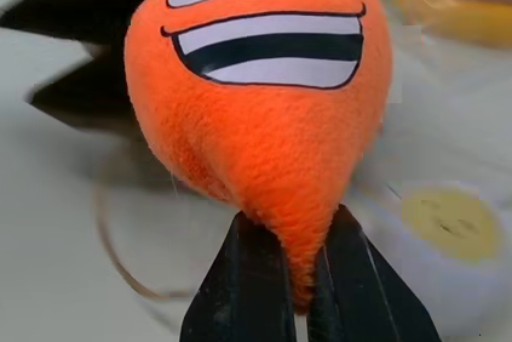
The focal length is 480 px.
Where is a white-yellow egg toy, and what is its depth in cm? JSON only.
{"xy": [438, 233], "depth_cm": 20.9}
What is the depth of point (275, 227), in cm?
7.7
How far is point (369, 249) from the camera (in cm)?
7.4
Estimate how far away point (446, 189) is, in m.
0.229
